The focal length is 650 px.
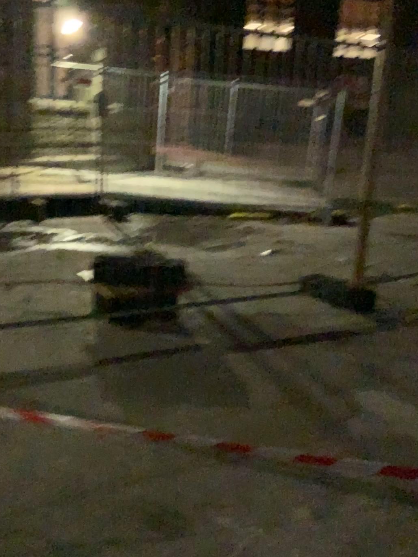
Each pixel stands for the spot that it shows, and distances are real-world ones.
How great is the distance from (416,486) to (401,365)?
1.41 meters

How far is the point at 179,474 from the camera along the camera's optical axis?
8.35 ft

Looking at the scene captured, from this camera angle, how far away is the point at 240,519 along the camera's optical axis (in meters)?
2.27

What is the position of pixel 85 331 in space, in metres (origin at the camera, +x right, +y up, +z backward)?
(-0.78, -0.34, -4.06)

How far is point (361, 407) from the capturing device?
10.6 feet

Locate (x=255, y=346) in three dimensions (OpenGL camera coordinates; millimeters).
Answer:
(285, -423, -3986)

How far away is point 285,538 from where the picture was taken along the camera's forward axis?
7.17 feet

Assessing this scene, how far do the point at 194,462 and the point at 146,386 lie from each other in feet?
2.58

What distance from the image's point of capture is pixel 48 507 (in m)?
2.27

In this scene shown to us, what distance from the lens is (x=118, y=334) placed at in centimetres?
406

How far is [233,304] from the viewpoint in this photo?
477 cm

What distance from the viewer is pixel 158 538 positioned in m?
2.14

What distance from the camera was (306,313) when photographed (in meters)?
4.69

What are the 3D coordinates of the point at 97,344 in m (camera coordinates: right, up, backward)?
(-0.68, -0.40, -3.89)

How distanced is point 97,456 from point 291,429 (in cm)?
91
